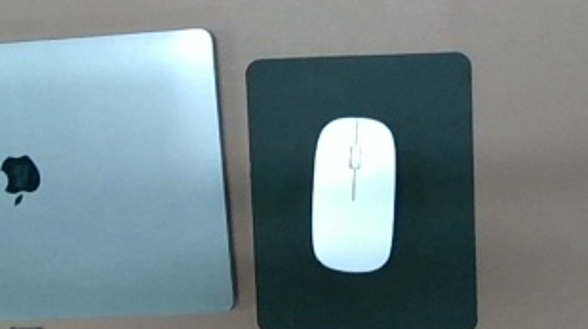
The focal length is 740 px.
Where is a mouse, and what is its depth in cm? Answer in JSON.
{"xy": [354, 149], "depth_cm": 52.0}
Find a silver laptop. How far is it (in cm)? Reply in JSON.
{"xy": [25, 181], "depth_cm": 55.1}
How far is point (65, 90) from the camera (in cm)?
54.3
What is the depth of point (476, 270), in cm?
53.5
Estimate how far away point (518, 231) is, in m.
0.530
